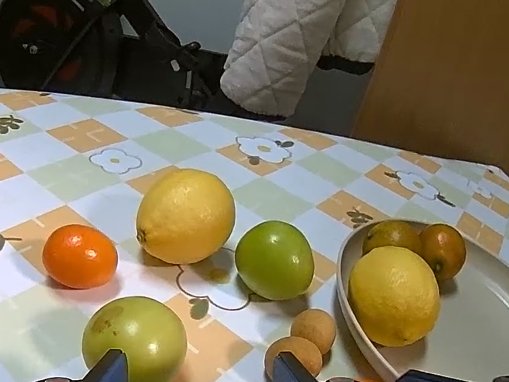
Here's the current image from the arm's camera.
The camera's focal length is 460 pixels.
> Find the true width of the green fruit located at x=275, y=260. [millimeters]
approximately 45 mm
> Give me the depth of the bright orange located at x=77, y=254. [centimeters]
approximately 24.1 cm
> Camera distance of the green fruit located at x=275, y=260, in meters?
approximately 0.259 m
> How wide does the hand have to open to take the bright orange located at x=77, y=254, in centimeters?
approximately 4.2 cm
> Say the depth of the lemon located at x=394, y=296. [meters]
approximately 0.234 m
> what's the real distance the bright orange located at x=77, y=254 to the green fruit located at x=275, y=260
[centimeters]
approximately 11.0 cm
